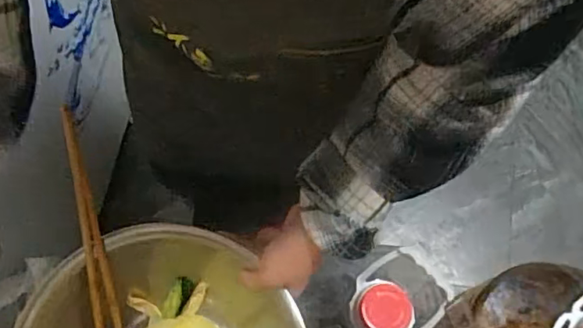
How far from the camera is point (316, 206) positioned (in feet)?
1.568

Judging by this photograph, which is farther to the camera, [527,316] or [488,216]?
[488,216]

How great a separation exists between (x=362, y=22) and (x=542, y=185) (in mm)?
996

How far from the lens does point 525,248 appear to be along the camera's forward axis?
4.183 feet

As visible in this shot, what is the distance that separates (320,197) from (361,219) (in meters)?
0.039

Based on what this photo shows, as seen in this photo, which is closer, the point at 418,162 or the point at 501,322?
the point at 418,162

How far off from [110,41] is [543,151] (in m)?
1.011

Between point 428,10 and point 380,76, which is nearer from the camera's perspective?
point 428,10

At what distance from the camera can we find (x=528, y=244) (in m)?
1.275

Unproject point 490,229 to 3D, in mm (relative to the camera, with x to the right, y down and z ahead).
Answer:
(457, 151, 1303)

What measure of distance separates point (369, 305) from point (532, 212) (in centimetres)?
71.6

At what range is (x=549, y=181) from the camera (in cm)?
132.5

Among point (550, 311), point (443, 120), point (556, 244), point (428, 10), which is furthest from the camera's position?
point (556, 244)

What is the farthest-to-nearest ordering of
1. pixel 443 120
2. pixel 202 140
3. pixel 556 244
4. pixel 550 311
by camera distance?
pixel 556 244 > pixel 550 311 > pixel 202 140 > pixel 443 120

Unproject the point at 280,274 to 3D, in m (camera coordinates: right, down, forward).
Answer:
(-0.010, 0.100, 0.503)

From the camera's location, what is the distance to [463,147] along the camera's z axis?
0.444 metres

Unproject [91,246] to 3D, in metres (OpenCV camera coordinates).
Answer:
(-0.194, 0.080, 0.536)

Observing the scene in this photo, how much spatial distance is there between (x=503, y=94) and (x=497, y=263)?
0.963m

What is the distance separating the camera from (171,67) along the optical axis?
0.712 meters

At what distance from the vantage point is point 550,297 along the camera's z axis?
89.2cm

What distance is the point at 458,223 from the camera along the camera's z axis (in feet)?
4.297

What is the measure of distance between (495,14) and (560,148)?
3.913ft

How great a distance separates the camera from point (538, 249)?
4.165 feet
